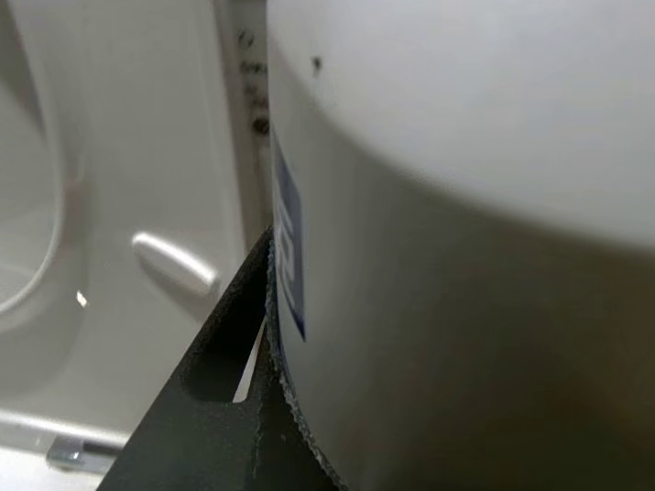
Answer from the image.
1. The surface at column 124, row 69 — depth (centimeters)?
23.5
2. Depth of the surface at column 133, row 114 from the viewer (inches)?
9.6
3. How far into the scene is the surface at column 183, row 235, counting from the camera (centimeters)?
27.7
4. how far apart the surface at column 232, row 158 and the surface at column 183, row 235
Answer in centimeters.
4.9
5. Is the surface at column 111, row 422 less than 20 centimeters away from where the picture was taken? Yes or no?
No
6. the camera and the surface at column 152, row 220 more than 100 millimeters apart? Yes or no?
Yes
